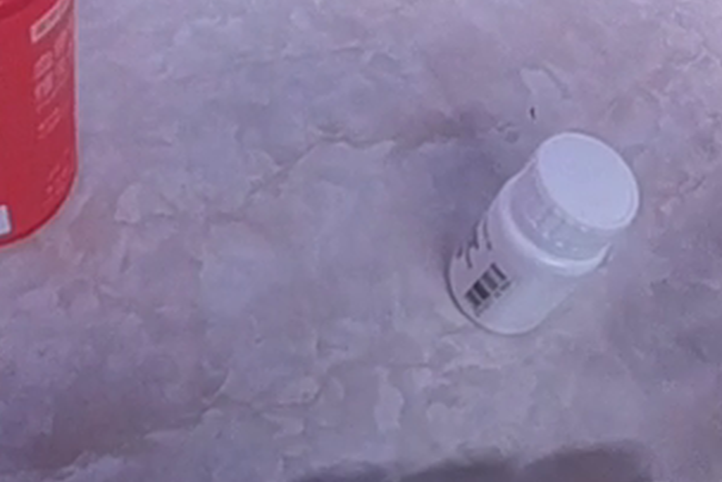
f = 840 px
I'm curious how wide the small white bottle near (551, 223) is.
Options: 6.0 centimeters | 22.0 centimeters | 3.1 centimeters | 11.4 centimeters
3.1 centimeters
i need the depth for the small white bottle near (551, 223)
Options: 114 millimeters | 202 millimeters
202 millimeters
